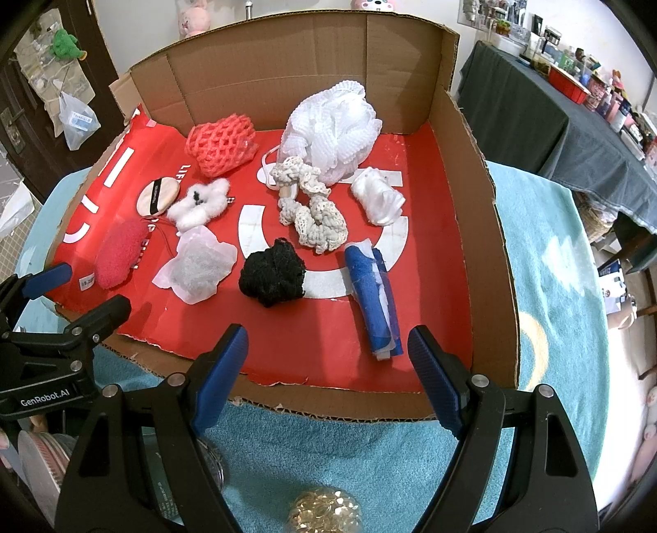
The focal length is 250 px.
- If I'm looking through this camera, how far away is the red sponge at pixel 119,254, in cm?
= 17
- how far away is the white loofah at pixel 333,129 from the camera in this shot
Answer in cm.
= 17
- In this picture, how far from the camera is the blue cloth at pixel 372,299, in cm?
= 15
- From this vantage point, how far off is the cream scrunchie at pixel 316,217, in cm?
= 17
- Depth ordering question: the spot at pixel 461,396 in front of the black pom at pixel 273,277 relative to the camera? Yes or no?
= yes
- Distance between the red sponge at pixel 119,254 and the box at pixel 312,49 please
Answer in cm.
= 25
